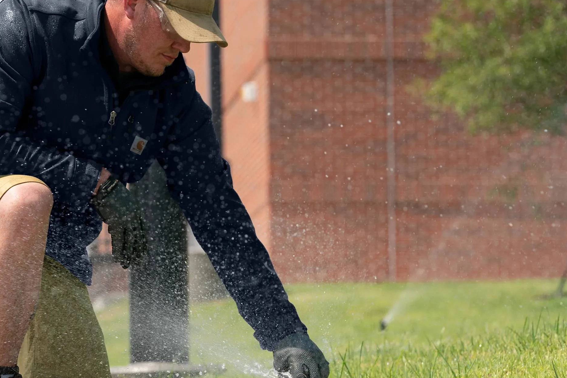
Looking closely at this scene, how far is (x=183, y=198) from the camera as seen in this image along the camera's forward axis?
4.03 meters

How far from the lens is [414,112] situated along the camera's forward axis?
57.2 feet

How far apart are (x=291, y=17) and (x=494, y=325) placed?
33.2ft

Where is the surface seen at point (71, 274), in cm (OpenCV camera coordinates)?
(-80, 32, 395)

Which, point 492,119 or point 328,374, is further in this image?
point 492,119

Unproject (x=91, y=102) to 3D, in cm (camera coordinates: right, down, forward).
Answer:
(-69, -31, 373)

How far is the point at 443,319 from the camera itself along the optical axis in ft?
33.3

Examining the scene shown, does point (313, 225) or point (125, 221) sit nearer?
point (125, 221)

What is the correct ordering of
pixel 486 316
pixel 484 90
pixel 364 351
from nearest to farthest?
pixel 364 351
pixel 486 316
pixel 484 90

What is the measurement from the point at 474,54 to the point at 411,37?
3.84 metres

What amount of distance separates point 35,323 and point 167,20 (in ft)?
3.89

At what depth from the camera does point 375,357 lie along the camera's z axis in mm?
5583

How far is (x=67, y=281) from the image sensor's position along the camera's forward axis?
389cm

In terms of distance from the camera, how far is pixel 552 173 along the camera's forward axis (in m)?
16.8

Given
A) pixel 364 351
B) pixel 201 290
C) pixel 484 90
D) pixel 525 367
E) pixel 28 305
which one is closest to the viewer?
pixel 28 305

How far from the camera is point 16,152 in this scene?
3447 millimetres

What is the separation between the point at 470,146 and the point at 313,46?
3041 millimetres

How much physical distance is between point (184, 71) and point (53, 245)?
0.81 metres

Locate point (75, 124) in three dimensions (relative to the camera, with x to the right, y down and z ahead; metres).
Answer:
(-0.74, -0.23, 3.73)

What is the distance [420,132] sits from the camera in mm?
17391

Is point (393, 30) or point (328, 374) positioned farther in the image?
point (393, 30)

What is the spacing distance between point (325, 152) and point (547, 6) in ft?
16.2

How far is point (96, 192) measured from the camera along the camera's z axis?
365cm
